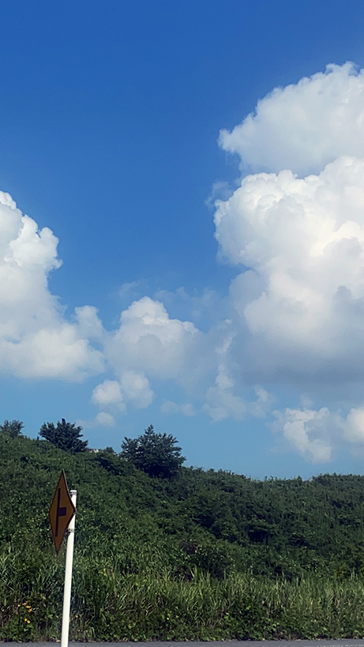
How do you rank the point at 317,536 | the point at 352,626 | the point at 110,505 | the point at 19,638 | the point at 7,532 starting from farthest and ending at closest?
the point at 317,536, the point at 110,505, the point at 7,532, the point at 352,626, the point at 19,638

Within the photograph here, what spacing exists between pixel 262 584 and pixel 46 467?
41.9m

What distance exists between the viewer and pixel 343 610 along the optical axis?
2657 centimetres

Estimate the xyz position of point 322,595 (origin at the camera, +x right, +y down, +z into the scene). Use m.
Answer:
(4.55, 8.89, 27.07)

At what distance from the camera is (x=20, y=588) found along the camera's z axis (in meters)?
23.5

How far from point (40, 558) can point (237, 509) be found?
51.4 m

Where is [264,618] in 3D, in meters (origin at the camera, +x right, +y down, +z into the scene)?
(2.46, 8.85, 24.74)

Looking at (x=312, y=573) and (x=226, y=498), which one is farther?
(x=226, y=498)

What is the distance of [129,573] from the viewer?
27.4 meters

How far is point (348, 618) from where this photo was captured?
26.3 m

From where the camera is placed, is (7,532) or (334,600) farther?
(7,532)

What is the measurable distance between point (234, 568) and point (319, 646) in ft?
43.7

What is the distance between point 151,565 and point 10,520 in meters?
19.1

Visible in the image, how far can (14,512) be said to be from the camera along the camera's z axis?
4895 cm

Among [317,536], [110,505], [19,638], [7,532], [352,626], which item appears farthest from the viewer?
[317,536]

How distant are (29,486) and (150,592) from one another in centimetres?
3334

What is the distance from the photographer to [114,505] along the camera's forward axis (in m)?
62.8

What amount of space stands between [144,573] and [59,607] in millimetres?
4732

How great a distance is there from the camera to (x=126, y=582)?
2436 centimetres

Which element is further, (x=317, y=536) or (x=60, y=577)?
(x=317, y=536)

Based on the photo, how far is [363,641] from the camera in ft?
81.2

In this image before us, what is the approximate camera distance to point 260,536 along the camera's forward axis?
70.3 meters

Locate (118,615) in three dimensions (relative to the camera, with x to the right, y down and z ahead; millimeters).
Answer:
(-1792, 8250, 23180)
